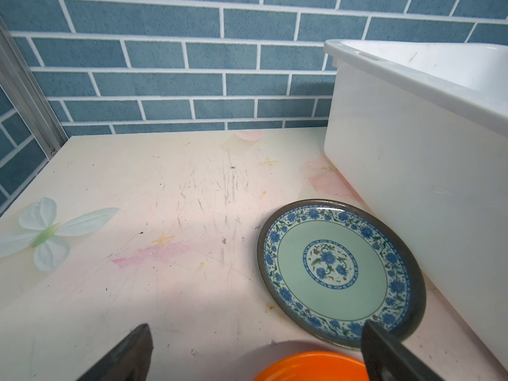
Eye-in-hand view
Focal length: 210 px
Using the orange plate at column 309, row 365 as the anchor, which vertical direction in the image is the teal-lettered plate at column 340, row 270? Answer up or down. up
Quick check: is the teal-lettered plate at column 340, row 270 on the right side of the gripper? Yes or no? yes
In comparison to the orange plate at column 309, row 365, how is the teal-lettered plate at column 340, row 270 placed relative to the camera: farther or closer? farther
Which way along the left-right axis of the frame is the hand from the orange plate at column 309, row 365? left
